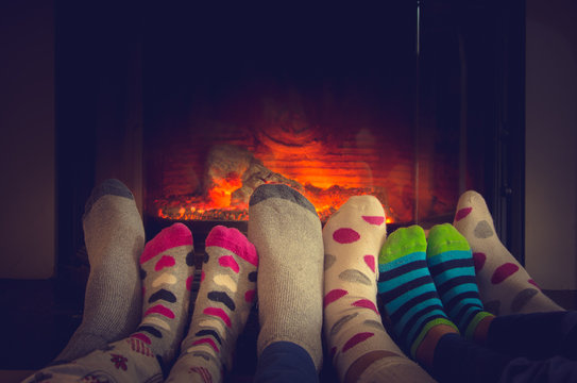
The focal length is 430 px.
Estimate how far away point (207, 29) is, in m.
0.941
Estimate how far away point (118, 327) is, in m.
0.495
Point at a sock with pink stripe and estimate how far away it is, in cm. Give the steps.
Location: (166, 292)
Edge pixels: (163, 369), (174, 223)
Apparent size = sqrt((174 - 163)^2 + (369 - 223)^2) = 146 px
Real size: about 18.6 cm
Depth = focal length * real size / apparent size = 430 * 18.6 / 146 = 54.8 cm
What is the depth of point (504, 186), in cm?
79.1
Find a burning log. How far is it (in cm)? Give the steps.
Location: (237, 176)
Edge pixels: (205, 172), (302, 185)
Apparent size = sqrt((302 - 205)^2 + (185 - 172)^2) = 98 px
Real size: about 21.5 cm
Depth = focal length * real size / apparent size = 430 * 21.5 / 98 = 94.3 cm
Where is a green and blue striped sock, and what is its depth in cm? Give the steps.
Location: (409, 287)
Edge pixels: (400, 229), (414, 354)
Apparent size = sqrt((414 - 400)^2 + (354 - 229)^2) = 126 px
Real size: about 16.6 cm
Depth = focal length * real size / apparent size = 430 * 16.6 / 126 = 56.7 cm
